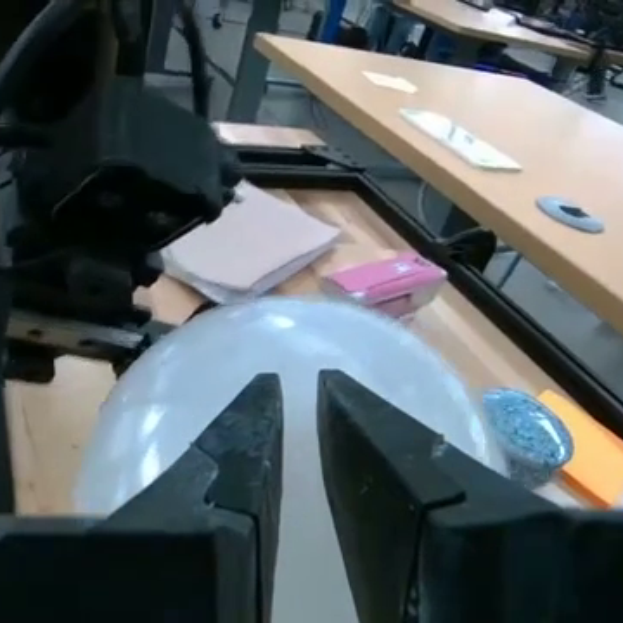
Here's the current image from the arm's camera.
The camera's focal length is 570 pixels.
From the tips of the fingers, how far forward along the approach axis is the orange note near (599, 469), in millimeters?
213 millimeters

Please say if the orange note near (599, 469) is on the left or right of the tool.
right

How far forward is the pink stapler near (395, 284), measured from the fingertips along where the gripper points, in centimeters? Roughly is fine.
27 centimeters

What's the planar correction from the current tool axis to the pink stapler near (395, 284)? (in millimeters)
92 millimeters to the right, 57 millimeters down

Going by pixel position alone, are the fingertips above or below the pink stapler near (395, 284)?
below

